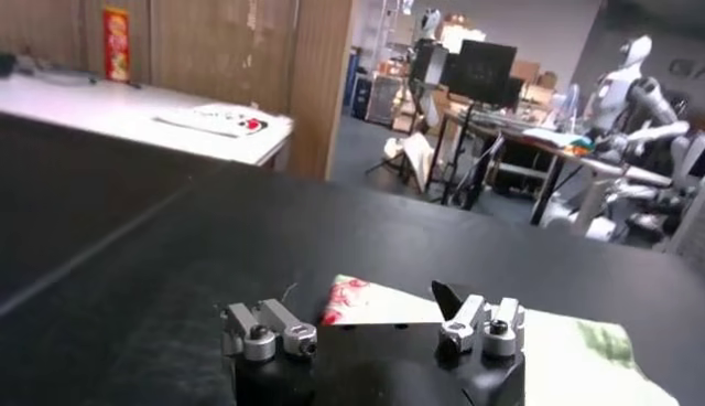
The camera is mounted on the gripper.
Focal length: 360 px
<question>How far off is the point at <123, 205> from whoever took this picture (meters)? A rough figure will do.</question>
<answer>0.42</answer>
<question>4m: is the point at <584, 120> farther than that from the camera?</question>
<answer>no</answer>
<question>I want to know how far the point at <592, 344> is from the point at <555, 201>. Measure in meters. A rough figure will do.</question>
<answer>3.02</answer>
